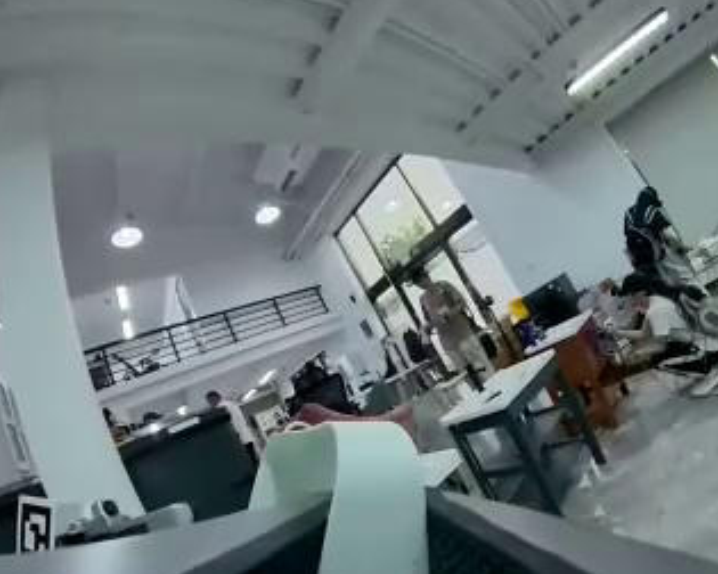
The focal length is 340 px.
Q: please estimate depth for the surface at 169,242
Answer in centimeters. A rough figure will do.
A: about 708 cm
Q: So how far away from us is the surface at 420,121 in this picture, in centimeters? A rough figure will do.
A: about 293 cm
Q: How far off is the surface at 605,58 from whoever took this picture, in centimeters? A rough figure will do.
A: about 237 cm
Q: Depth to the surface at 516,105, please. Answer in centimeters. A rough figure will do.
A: about 304 cm
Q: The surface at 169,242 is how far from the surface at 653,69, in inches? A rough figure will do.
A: about 353 in
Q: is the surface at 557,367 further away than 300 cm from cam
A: no
